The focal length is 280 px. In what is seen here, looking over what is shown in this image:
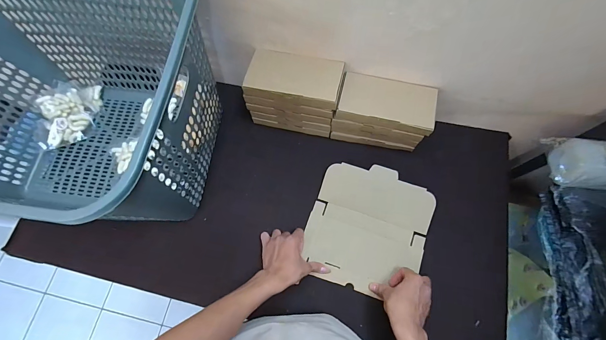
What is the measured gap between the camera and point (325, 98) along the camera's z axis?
56.9cm

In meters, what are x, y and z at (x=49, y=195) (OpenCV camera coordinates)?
(-0.621, 0.063, 0.690)

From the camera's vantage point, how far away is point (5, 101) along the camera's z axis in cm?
66.3

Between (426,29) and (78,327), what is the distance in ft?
6.03

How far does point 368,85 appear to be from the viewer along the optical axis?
620 mm

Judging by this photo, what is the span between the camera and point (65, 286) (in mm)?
1405

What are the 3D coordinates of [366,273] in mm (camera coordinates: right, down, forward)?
(137, 225, 611)

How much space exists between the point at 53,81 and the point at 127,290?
108.5 cm

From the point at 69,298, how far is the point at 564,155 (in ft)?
6.44

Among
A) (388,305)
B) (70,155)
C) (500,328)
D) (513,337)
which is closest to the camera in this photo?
(388,305)

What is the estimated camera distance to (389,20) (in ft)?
1.59

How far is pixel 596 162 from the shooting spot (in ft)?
1.69

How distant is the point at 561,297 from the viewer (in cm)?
51.7

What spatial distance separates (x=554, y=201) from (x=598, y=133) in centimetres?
14.9

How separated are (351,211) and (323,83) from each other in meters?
0.29

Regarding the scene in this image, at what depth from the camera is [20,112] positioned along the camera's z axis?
27.21 inches

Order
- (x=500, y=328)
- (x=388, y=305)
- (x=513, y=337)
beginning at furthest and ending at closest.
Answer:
(x=513, y=337) > (x=500, y=328) > (x=388, y=305)

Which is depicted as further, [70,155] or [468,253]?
[70,155]

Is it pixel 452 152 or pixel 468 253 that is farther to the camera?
pixel 452 152

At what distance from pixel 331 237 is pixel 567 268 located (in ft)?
1.45

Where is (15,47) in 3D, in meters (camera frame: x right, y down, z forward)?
(-0.683, -0.293, 0.672)

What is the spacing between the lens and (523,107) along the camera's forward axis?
0.66m
